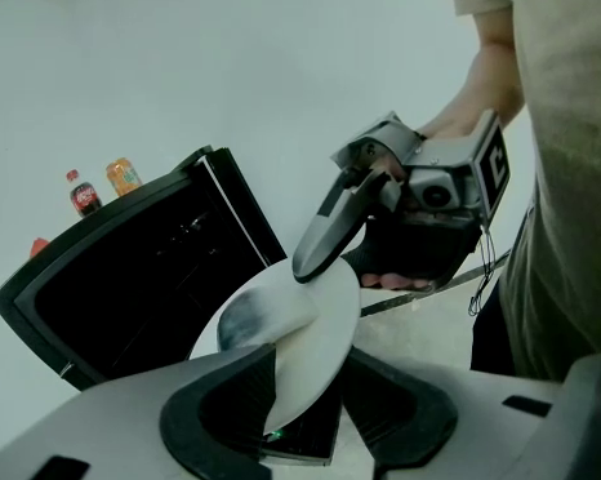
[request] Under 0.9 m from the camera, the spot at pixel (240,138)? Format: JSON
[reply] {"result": true}
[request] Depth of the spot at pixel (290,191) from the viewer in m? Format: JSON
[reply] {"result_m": 0.708}
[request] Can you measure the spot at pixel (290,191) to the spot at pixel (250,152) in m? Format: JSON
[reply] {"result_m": 0.197}
